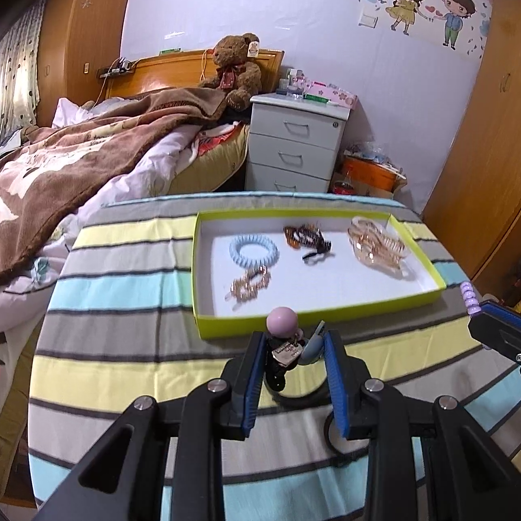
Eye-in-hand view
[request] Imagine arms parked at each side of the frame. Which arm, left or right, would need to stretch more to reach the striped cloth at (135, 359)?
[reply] right
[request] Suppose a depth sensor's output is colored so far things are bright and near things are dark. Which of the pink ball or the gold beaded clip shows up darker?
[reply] the pink ball
